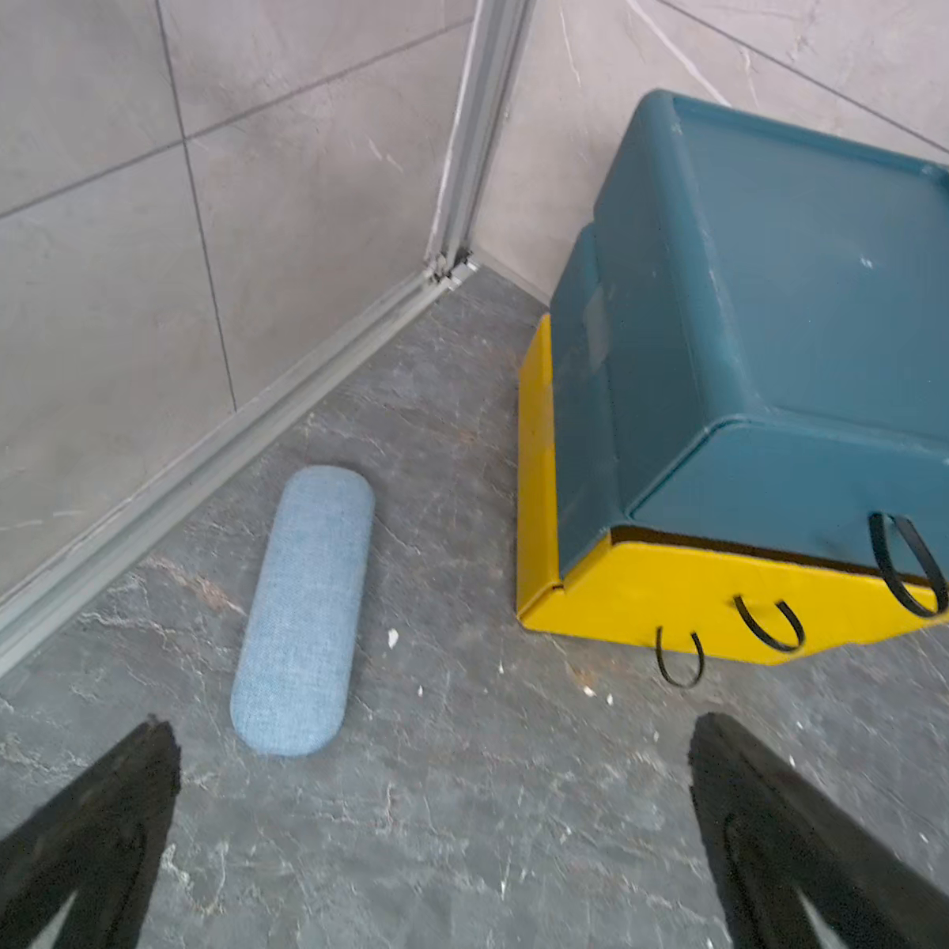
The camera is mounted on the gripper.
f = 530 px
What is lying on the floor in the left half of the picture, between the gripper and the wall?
It is a long, rounded case covered in light blue fabric.
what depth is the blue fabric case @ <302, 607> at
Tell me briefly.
About 11.8 inches from the camera.
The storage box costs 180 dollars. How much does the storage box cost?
180 dollars
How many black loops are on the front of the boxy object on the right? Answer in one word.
Three
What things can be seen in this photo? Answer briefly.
Fabric case, teal and yellow box, tiled wall, floor, gripper fingers
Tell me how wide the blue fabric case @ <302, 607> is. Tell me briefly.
Around 2.4 inches, I'd say.
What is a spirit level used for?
It is used to check whether a surface is perfectly horizontal or vertical.
